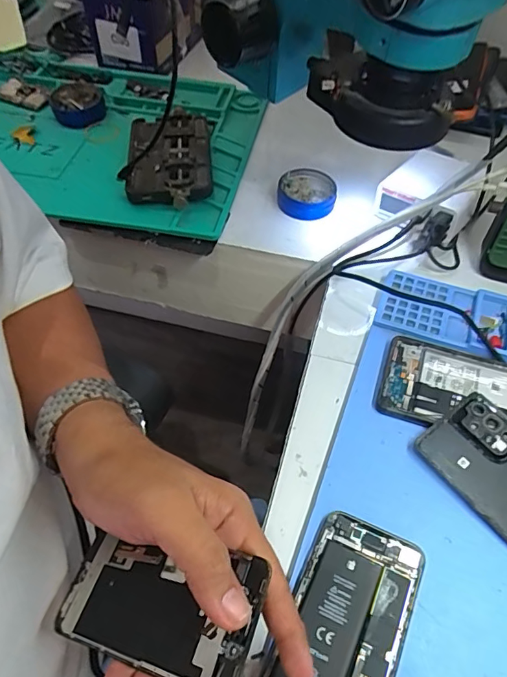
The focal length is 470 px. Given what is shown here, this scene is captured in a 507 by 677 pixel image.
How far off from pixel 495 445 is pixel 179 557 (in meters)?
0.24

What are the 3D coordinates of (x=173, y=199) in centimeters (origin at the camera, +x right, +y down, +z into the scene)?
(-7.9, -13.6, 49.4)

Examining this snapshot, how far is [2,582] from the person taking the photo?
273 mm

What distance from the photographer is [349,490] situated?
1.013 feet

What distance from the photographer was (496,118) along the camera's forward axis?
0.59 metres

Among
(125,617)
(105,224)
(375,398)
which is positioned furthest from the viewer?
(105,224)

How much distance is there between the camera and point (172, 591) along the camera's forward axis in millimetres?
237

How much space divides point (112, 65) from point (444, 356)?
60.2 centimetres

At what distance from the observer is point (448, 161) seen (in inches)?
19.46

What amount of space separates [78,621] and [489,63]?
810 mm

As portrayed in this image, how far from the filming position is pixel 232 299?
536 millimetres

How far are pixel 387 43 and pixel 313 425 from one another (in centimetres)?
26.5

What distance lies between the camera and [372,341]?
0.39 meters

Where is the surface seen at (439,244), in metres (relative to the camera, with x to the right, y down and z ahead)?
(0.179, -0.088, 0.455)

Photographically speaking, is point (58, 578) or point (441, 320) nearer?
point (58, 578)

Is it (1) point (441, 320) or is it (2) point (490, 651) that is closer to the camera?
(2) point (490, 651)

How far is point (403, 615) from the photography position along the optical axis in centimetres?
25.9

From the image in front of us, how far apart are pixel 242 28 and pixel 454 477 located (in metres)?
0.36

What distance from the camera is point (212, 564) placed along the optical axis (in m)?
0.20

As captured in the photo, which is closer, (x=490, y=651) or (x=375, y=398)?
(x=490, y=651)

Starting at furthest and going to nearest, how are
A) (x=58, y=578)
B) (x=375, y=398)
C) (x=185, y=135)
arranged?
(x=185, y=135) → (x=375, y=398) → (x=58, y=578)

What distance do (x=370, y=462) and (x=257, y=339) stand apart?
1.01 meters

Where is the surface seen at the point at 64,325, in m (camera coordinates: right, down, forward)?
(-0.136, -0.008, 0.348)
